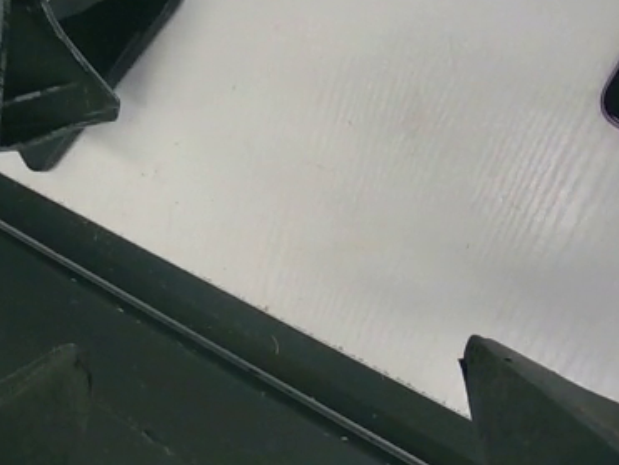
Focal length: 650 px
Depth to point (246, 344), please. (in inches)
14 in
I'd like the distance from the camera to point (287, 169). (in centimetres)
33 cm
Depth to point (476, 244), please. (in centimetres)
29 cm
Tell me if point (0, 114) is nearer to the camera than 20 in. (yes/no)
yes
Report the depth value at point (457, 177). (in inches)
11 in
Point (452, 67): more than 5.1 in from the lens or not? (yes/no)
yes
